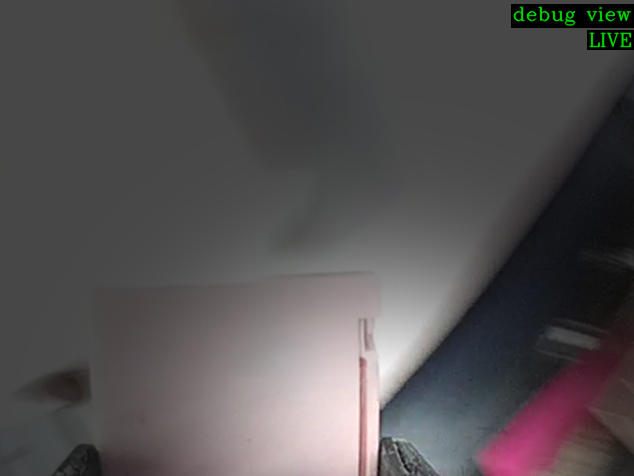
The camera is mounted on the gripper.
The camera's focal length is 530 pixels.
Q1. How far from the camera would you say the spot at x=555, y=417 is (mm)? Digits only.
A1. 266

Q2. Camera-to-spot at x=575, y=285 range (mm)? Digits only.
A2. 291

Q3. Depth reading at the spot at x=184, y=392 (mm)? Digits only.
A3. 87

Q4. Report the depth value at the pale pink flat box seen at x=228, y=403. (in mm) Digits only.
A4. 89

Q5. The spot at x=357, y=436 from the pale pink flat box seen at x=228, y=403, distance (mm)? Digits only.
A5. 25

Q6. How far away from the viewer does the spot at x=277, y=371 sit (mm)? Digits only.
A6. 90

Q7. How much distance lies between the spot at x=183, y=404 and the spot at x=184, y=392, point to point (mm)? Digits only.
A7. 2

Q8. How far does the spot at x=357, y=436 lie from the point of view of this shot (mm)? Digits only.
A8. 93

